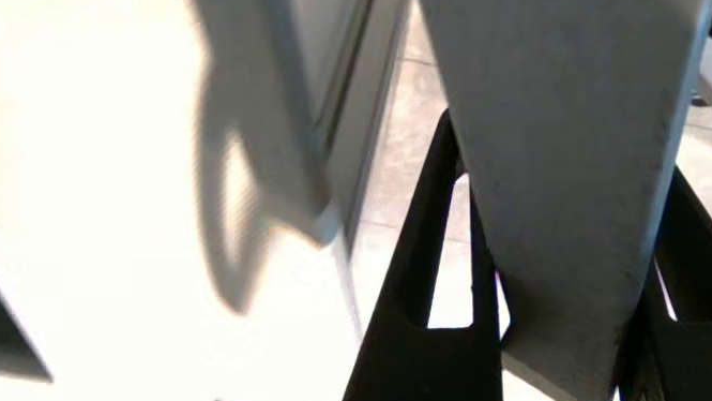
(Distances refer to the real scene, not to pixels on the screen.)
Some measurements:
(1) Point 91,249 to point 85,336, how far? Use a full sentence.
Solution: Point 91,249 and point 85,336 sit about 0.121 m from each other.
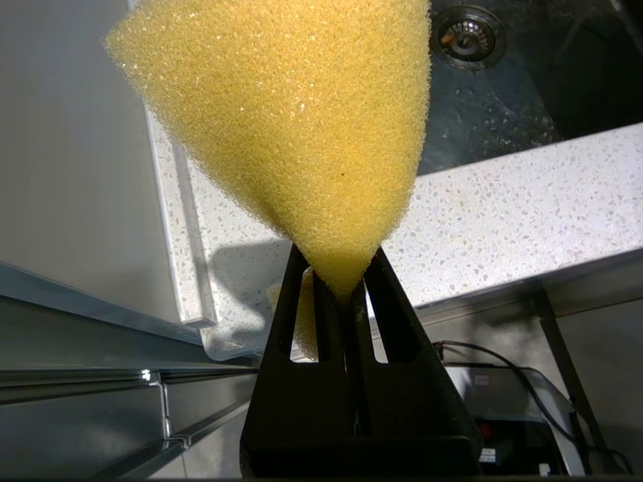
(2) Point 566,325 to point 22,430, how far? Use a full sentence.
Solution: Point 566,325 and point 22,430 sit about 1.086 m from each other.
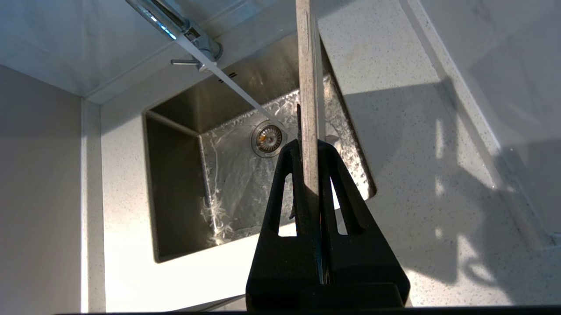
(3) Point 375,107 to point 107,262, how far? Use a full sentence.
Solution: Point 375,107 and point 107,262 sit about 0.687 m from each other.
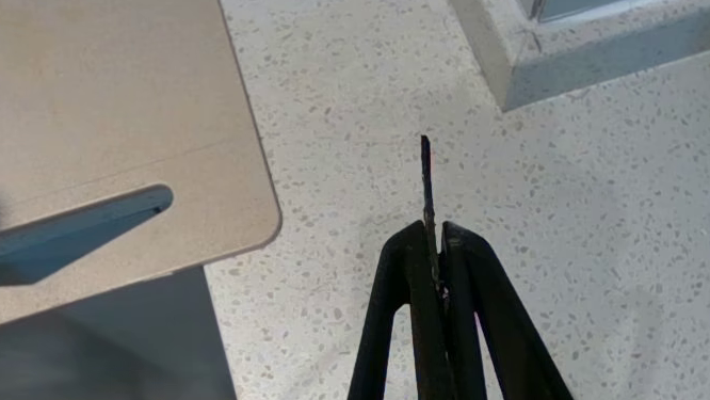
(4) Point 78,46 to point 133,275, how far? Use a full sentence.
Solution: Point 78,46 and point 133,275 sit about 0.128 m from each other.
